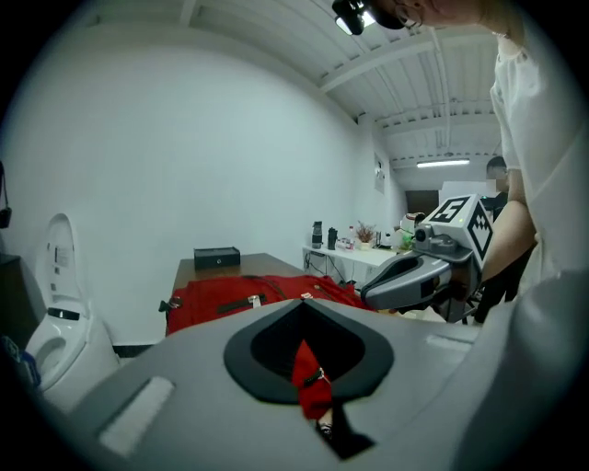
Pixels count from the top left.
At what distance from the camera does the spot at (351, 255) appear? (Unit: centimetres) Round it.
Measured from the camera, the spot at (351, 255) is 103 centimetres away.
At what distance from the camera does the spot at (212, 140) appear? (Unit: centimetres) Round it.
Measured from the camera, the spot at (212, 140) is 70 centimetres away.
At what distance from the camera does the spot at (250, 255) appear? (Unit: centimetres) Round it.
Measured from the camera, the spot at (250, 255) is 92 centimetres away.
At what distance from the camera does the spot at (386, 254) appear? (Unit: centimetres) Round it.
Measured from the camera, the spot at (386, 254) is 105 centimetres away.
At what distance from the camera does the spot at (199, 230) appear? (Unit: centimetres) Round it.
Measured from the camera, the spot at (199, 230) is 73 centimetres away.
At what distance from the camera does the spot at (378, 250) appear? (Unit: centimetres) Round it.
Measured from the camera, the spot at (378, 250) is 121 centimetres away.
